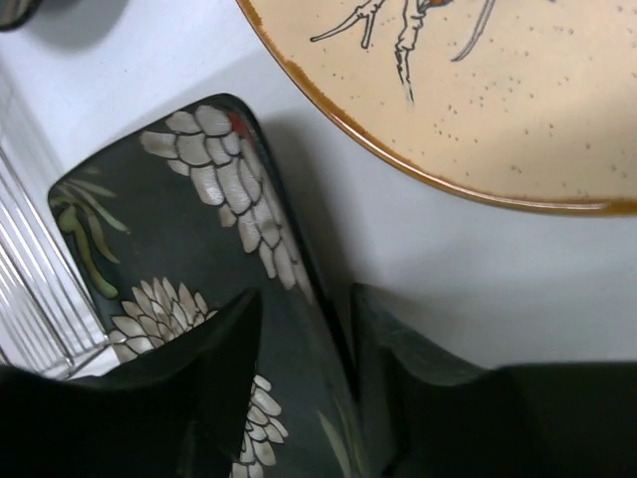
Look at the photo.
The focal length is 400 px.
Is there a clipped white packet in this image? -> no
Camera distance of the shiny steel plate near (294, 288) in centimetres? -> can't see any shiny steel plate
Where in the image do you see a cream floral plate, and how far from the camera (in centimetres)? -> (478, 90), 9.1 centimeters
